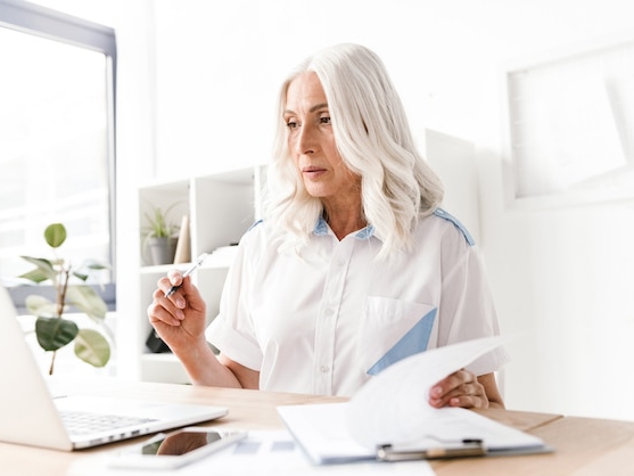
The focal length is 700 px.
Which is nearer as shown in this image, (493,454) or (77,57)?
(493,454)

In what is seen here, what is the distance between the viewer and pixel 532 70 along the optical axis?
225 centimetres

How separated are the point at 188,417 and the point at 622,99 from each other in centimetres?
176

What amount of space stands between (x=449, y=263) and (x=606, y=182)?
86 cm

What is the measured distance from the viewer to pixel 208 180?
2922 mm

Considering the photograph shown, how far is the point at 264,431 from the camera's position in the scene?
0.75 metres

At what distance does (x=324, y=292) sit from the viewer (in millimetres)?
1492

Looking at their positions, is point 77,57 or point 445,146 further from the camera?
point 77,57

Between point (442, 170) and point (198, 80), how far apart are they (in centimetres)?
163

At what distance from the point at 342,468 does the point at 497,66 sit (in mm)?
1957

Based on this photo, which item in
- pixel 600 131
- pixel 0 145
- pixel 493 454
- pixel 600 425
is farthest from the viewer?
pixel 0 145

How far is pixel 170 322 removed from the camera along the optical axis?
1333 mm

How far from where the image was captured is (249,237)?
1682mm

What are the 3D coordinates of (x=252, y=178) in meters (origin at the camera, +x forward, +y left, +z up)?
(2.90, 0.27, 0.25)

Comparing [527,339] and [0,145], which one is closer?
[527,339]

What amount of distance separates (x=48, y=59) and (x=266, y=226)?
90.7 inches

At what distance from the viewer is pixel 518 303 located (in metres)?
2.24

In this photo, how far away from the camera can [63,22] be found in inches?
136

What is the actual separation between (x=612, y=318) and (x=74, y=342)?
220 centimetres

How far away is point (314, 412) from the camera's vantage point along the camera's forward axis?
78 cm

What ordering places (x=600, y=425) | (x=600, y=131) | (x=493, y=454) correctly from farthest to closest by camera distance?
(x=600, y=131) > (x=600, y=425) > (x=493, y=454)

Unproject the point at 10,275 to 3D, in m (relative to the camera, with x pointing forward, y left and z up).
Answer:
(3.24, 1.41, -0.17)

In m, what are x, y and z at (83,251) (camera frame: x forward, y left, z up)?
(3.55, 1.18, -0.07)
